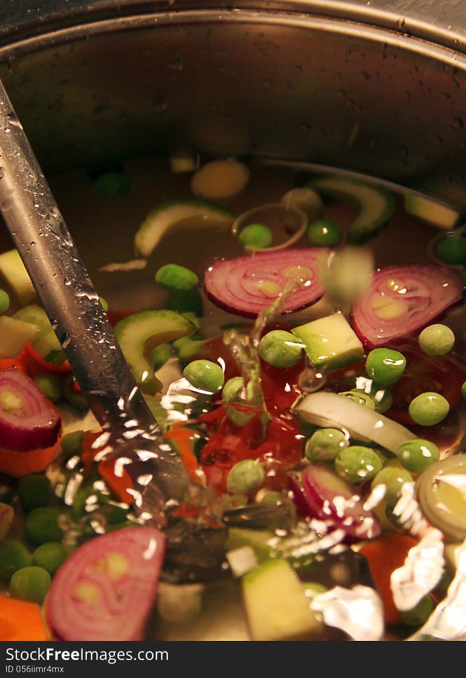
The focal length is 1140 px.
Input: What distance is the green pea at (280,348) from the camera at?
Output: Around 23.2 cm.
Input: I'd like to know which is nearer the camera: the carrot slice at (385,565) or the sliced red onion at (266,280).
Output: The carrot slice.
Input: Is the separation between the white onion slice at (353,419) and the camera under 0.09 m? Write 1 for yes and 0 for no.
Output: 0
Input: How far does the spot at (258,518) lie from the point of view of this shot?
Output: Around 21.4 cm.
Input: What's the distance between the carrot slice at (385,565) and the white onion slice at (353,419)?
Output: Around 2.9 cm.
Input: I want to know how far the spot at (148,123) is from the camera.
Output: Around 26.8 cm.
